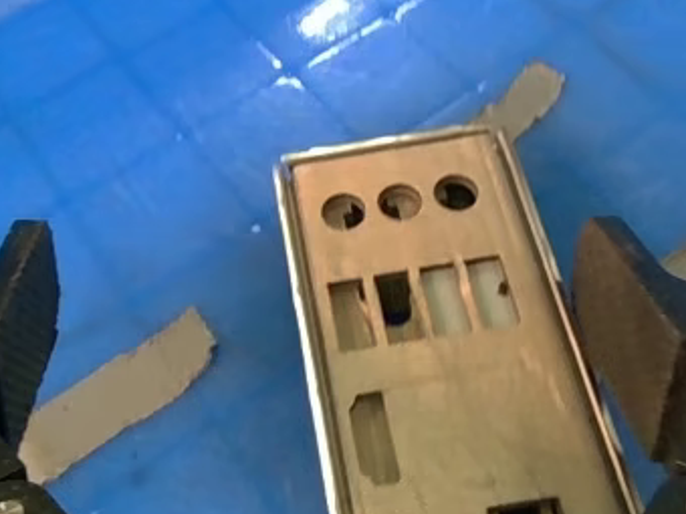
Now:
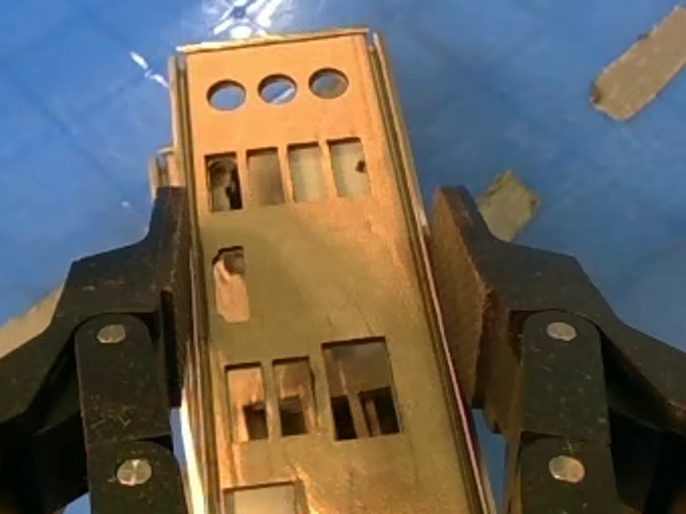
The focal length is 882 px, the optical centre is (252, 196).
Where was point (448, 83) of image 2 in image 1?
[637, 108]
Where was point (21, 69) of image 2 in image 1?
[140, 65]
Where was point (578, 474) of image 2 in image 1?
on the gripper
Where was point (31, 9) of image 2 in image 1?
out of view
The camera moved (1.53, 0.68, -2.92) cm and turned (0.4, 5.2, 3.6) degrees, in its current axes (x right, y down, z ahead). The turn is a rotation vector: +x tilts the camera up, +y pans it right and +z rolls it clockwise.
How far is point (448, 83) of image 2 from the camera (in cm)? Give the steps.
Same point in image 1: (637, 108)
Lens distortion: small
With the camera's turn undone = (637, 108) rotated by (-0.4, -5.2, -3.6) degrees = (539, 96)
Parallax in x = 539 - 448 = 91 px
Pixels from centre = 539 - 252 = 287 px
Depth = (focal length * move right - pixels from centre * move ahead) / parallax = (882 * 1.53 - 287 * (-2.92)) / 91 = (1349.46 - (-838.04)) / 91 = 2187.5 / 91 = 24.0 cm
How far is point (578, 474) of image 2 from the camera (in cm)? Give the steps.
Same point in image 1: it moves with the camera, so can't triangulate
Depth ≈ 9.2 cm
